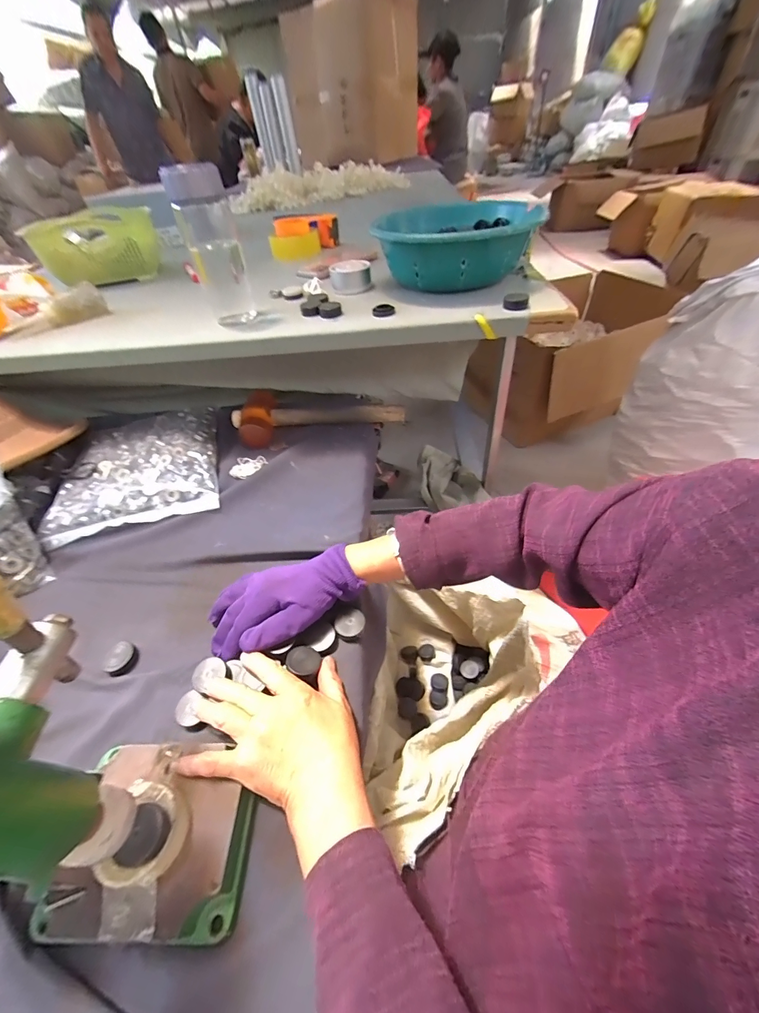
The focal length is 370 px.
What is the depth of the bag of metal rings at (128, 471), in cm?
59.9
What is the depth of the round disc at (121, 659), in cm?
39.4
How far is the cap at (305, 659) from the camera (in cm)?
36.4
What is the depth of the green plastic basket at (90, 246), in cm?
78.4
